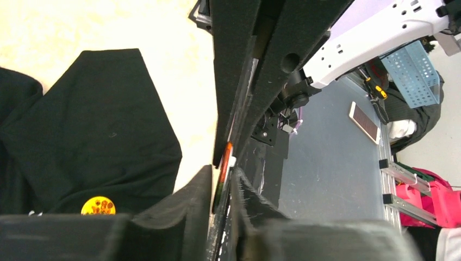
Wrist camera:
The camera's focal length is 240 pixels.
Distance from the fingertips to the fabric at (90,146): 27.4 cm.
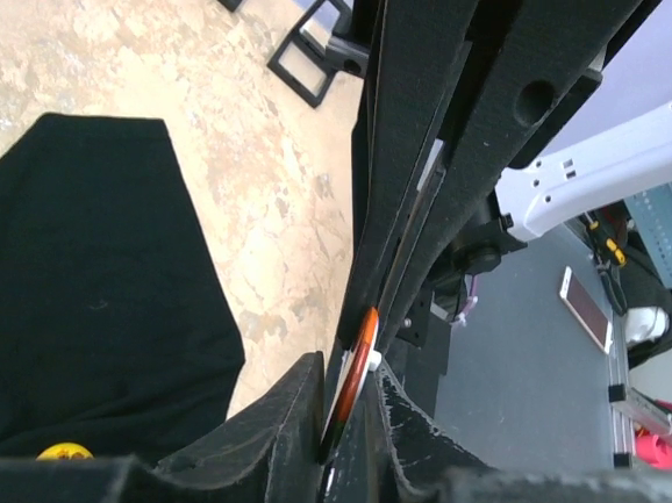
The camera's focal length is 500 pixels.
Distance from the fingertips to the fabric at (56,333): 25.8 cm.
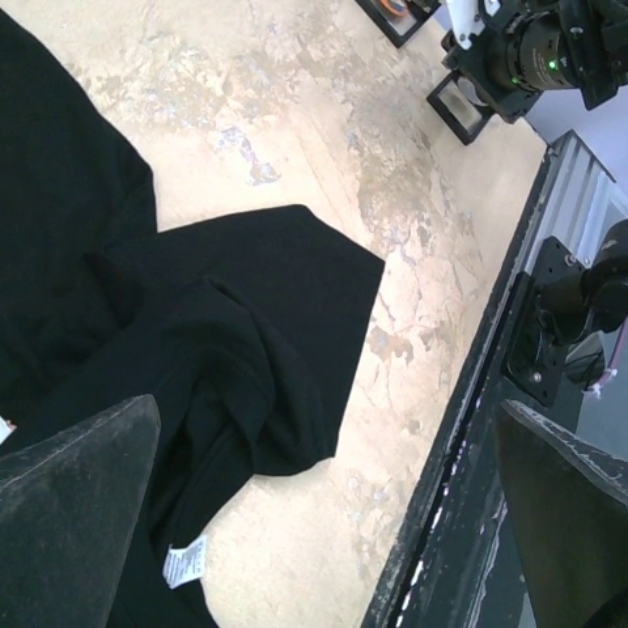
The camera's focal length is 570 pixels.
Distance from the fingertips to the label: 22.2 cm.
